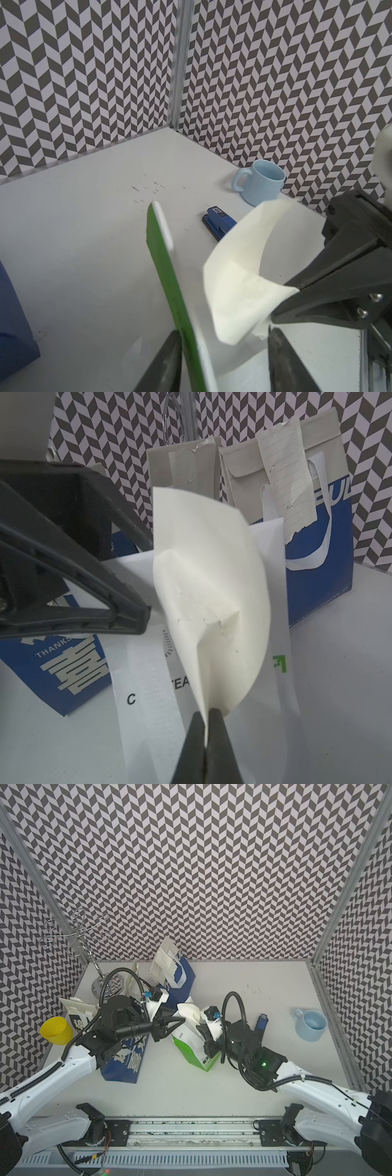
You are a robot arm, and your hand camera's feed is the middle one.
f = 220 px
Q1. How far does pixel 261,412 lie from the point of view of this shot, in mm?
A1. 521 millimeters.

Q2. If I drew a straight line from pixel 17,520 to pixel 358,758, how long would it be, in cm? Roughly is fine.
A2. 37 centimeters.

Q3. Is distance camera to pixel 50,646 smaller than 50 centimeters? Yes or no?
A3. Yes.

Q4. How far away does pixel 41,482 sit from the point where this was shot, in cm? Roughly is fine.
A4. 11 centimeters.

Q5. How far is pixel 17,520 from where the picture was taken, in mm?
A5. 83 millimeters.

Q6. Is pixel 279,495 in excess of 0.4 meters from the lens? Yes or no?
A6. No.

